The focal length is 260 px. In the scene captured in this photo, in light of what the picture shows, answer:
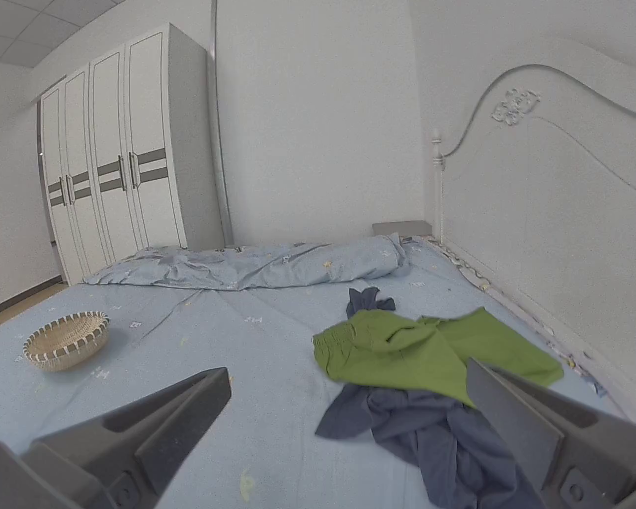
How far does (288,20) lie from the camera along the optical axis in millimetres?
1486

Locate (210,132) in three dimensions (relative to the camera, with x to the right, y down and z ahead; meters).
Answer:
(-0.849, -0.937, 1.805)

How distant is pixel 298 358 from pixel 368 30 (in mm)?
2079

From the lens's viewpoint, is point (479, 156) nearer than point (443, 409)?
No

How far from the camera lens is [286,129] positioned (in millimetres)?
1762

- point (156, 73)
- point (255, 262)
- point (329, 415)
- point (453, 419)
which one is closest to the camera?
point (453, 419)

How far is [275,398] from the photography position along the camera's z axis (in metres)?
0.440

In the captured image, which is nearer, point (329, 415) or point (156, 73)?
point (329, 415)

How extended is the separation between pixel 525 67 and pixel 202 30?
2275 millimetres

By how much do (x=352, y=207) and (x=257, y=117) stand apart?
3.256 feet

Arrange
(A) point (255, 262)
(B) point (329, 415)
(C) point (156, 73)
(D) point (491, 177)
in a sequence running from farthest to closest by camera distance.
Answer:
(C) point (156, 73)
(A) point (255, 262)
(D) point (491, 177)
(B) point (329, 415)

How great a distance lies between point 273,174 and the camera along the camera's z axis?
6.140 ft

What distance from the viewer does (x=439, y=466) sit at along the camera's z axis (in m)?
0.239

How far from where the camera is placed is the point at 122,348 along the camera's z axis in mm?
593

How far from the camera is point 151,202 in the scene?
1.511 m

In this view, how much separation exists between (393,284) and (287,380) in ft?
1.674

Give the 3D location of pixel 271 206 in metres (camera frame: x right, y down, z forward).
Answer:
(-0.361, -0.368, 1.942)

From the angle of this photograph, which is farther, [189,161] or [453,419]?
[189,161]

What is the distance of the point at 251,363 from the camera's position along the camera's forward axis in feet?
1.780

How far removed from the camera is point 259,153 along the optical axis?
6.028 feet

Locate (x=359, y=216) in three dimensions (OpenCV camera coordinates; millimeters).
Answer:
(308, -278, 1874)

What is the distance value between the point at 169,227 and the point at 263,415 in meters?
1.514

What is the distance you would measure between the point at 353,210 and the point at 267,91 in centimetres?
110.1
